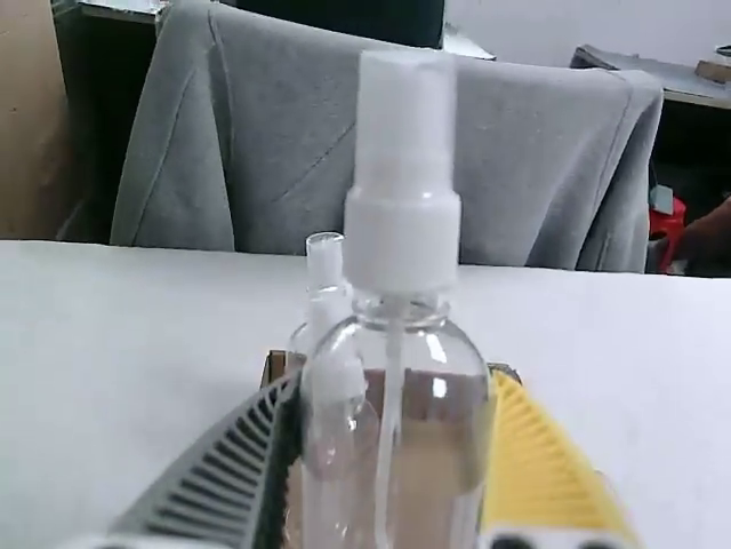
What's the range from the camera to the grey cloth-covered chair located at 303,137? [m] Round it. About 0.51 metres
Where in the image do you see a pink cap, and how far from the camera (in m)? No pink cap in view, so I can't say.
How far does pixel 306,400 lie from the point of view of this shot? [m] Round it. About 0.11 metres
